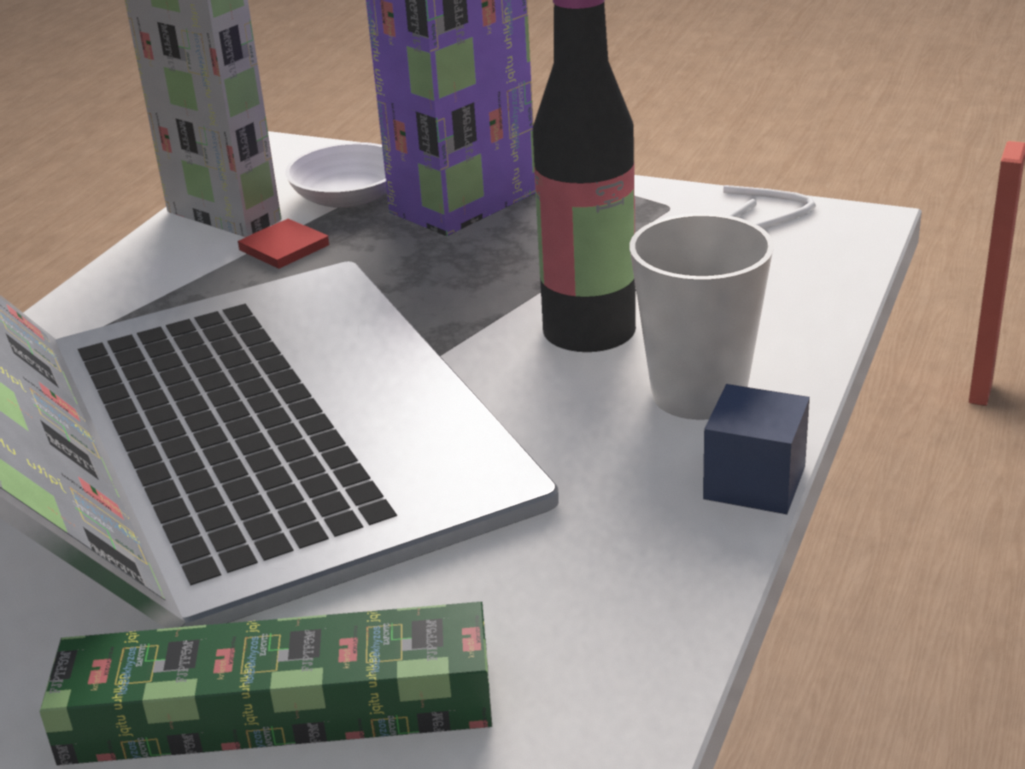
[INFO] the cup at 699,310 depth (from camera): 79.1 cm
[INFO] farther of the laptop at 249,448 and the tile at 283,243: the tile
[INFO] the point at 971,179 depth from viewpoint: 321.8 cm
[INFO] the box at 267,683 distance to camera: 62.8 cm
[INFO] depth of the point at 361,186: 112.8 cm
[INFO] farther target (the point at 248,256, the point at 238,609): the point at 248,256
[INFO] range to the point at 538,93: 379.6 cm
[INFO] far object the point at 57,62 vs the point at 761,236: the point at 57,62
